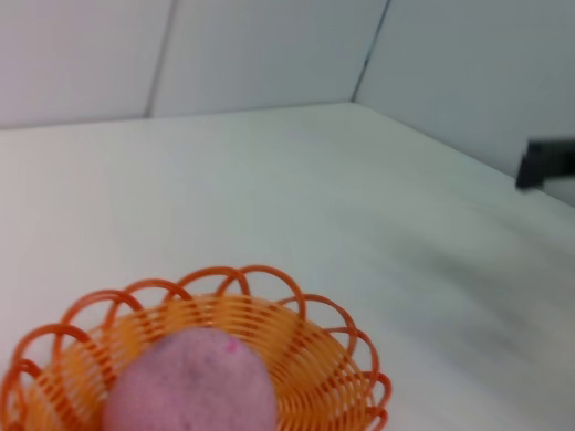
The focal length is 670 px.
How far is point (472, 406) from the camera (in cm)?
38.0
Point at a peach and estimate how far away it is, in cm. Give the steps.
Location: (189, 393)
Edge pixels: (113, 388), (273, 388)
Size in the image = 273 − 113 = 160 px
Physical size ≈ 5.8 cm
Distance = focal length × physical size ÷ size in the image = 670 × 5.8 ÷ 160 = 24.3 cm
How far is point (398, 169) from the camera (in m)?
0.725
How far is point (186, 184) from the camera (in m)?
0.509
